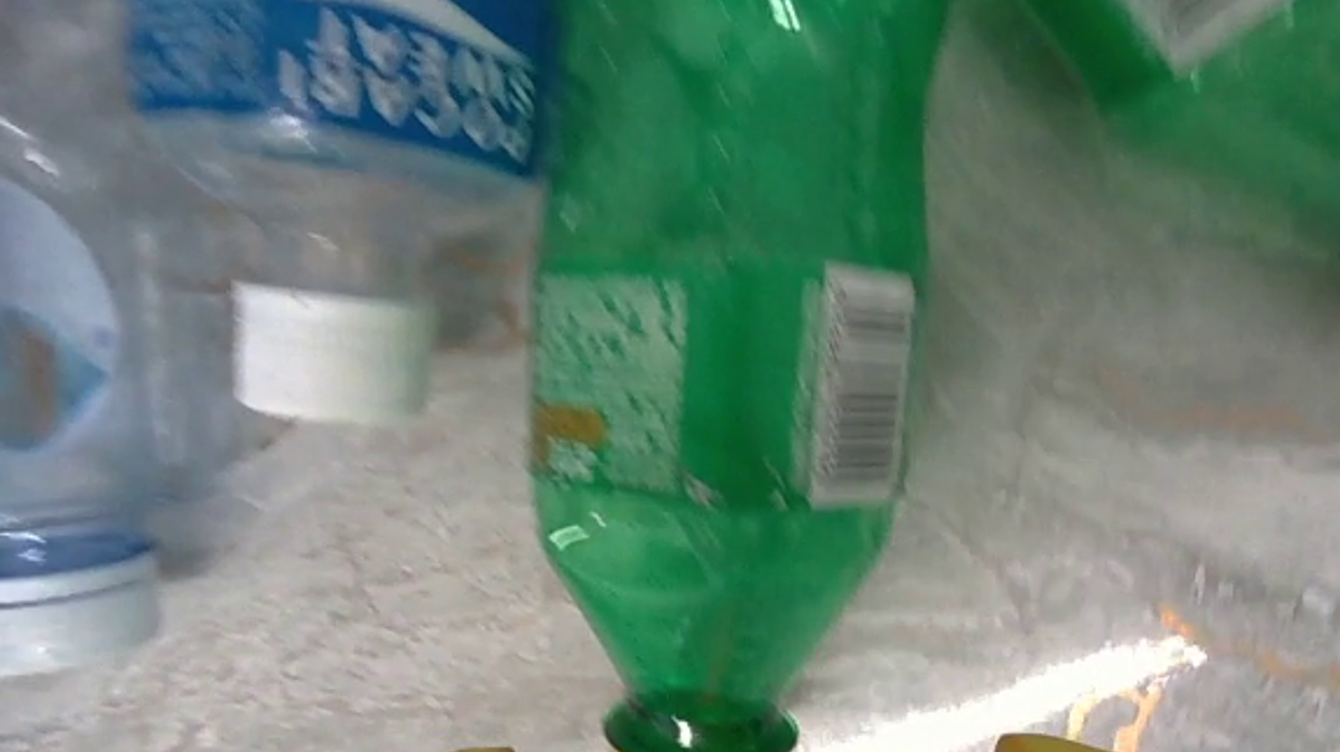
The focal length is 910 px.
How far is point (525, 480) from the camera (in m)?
0.18
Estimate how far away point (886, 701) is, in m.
0.18
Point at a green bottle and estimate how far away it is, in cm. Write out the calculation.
Pixel: (728, 320)
Edge pixels: (535, 363), (912, 387)
Apparent size = √((912 − 535)² + (387 − 363)²) = 378 px
Real size ≈ 5.2 cm
Distance = focal length × real size ÷ apparent size = 910 × 5.2 ÷ 378 = 12.5 cm
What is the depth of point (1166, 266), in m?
0.16
